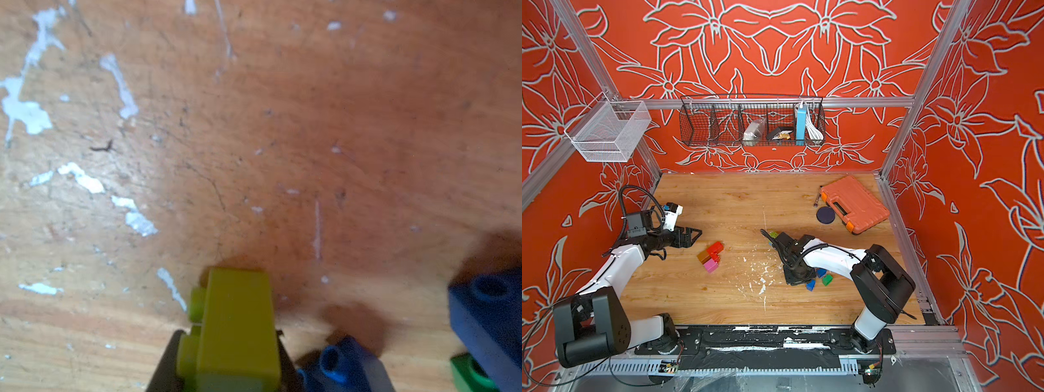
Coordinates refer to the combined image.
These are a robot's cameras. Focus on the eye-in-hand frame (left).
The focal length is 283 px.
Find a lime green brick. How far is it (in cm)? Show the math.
Pixel: (234, 352)
Opposite edges: (176, 354), (279, 354)
Apparent size = 279 - 176 = 103 px
Actual size: about 2.7 cm
Depth = focal length * actual size / apparent size = 283 * 2.7 / 103 = 7.4 cm
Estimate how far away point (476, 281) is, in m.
0.090
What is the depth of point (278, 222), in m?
0.088
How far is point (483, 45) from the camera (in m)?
0.069
